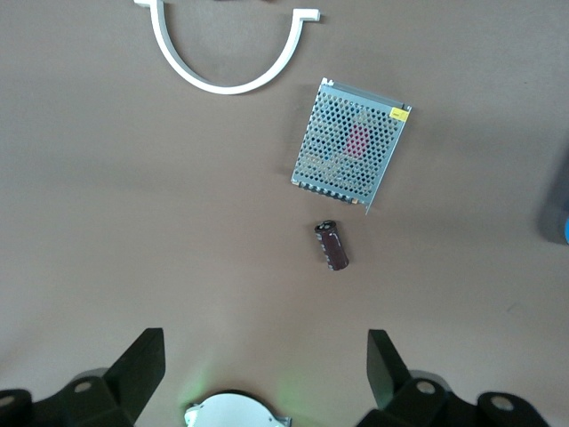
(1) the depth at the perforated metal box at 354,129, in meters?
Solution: around 0.383 m
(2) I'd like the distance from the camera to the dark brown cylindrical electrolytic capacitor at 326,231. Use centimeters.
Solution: around 44.5 cm
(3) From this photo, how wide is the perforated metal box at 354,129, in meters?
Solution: around 0.101 m
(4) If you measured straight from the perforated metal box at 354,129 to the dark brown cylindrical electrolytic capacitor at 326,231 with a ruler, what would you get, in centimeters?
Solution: around 13.4 cm
